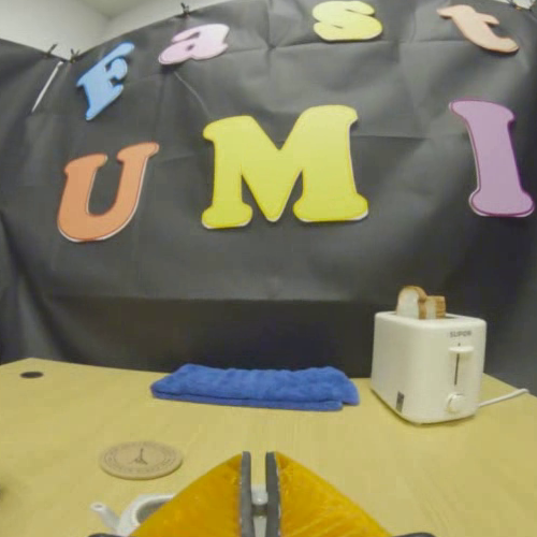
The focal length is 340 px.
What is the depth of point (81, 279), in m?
0.822
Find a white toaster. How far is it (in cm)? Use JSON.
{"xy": [427, 365], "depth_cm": 41.2}
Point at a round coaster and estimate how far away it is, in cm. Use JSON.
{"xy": [140, 459], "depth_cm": 33.0}
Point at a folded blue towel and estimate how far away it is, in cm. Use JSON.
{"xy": [255, 388], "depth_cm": 59.6}
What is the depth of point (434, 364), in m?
0.407
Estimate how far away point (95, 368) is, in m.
0.758
